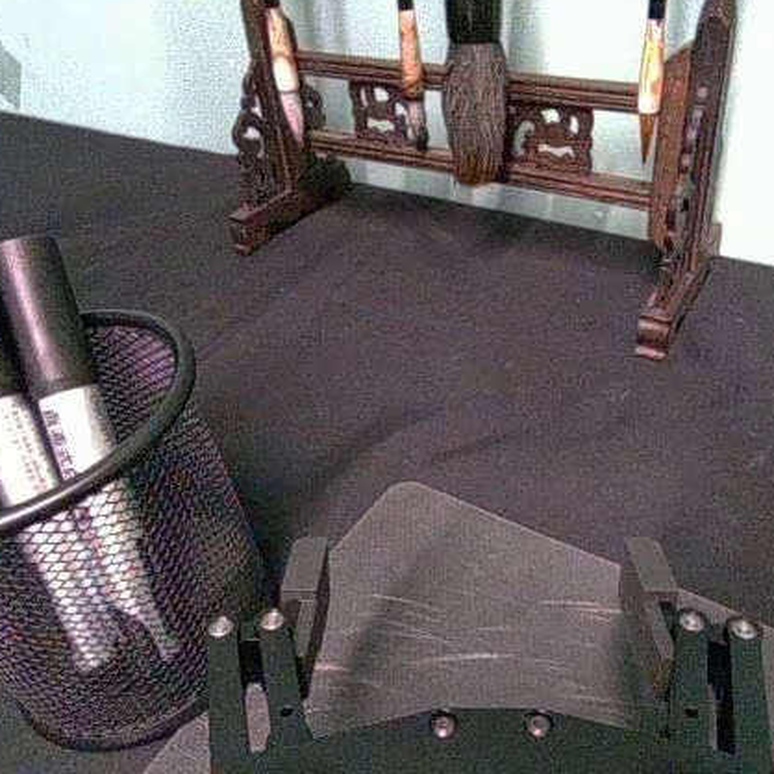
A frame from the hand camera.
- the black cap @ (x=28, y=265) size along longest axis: 4.4 cm.
